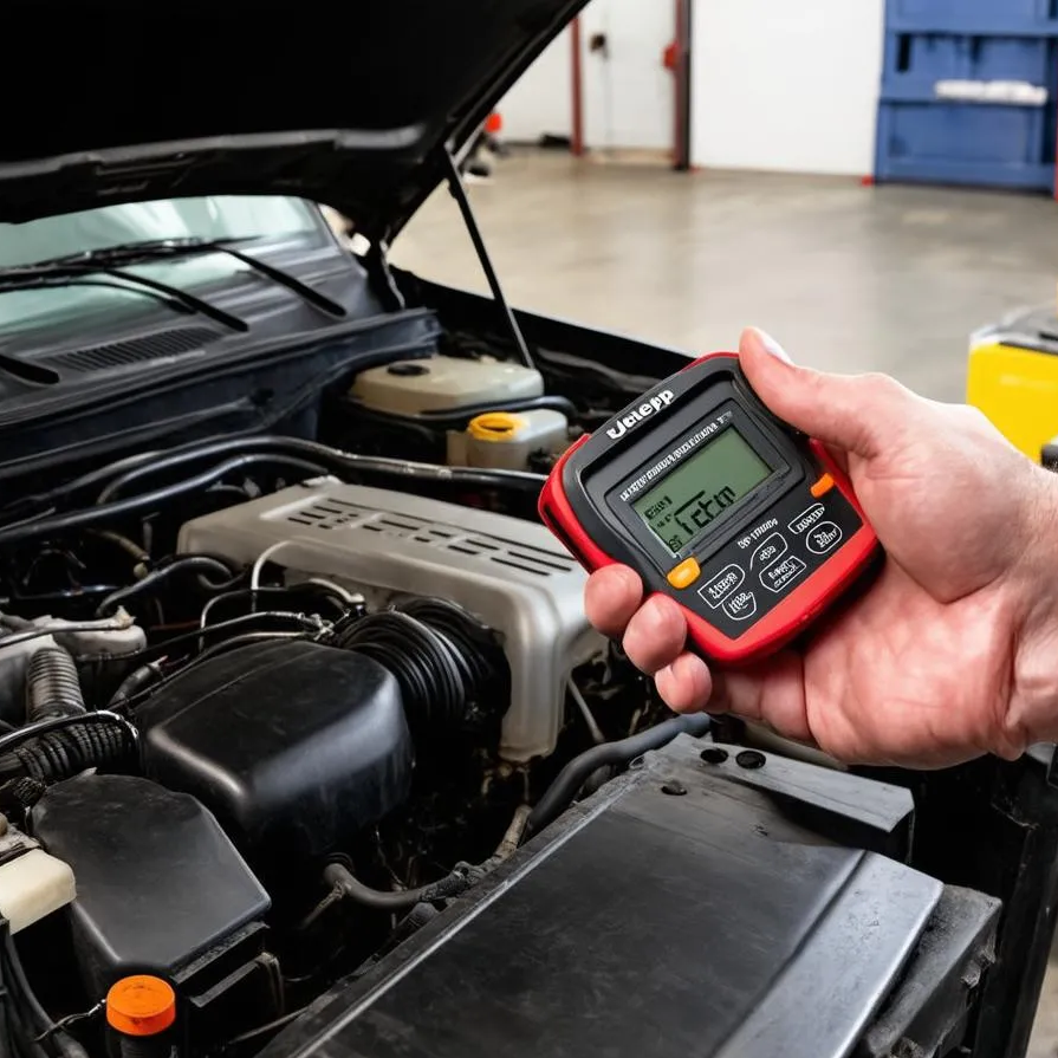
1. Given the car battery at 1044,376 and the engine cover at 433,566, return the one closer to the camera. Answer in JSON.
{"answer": "engine cover"}
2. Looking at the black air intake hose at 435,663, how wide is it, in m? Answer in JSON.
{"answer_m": 0.12}
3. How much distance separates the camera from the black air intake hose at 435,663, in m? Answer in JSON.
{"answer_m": 2.08}
